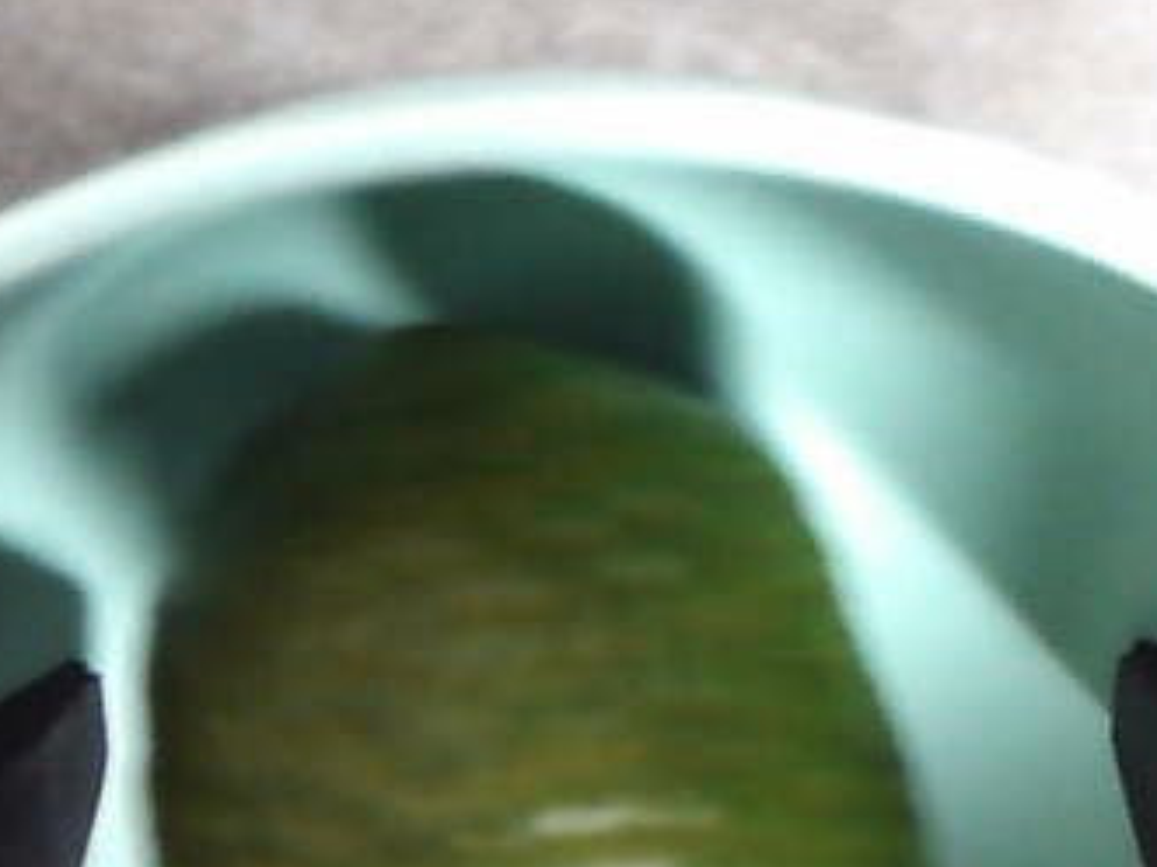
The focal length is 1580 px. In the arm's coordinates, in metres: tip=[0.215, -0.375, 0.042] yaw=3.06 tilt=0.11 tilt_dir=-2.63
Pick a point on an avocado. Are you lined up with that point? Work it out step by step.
Avocado: at (540, 791)
Where the gripper would land: (629, 697)
Error right in the image ≈ -0.008 m
Error up in the image ≈ 0.009 m (measured in the arm's xy plane; from this camera angle, the point appears below the landing spot)
Image right, in the arm's axes = (cos(yaw), sin(yaw)) = (cos(3.06), sin(3.06)) = (-0.997, 0.082)
Image up, in the arm's axes = (-sin(yaw), cos(yaw)) = (-0.082, -0.997)
Move = error right * image right + error up * image up = -0.008 * (-0.997, 0.082) + 0.009 * (-0.082, -0.997) = (0.007, -0.010) m
New position = tip + move = (0.215, -0.375) + (0.007, -0.010) = (0.222, -0.385) m
Length of the move = sqrt(0.007^2 + (-0.010)^2) = 0.012 m
Lined up (within 0.02 m)? 0.012 < 0.02, so yes
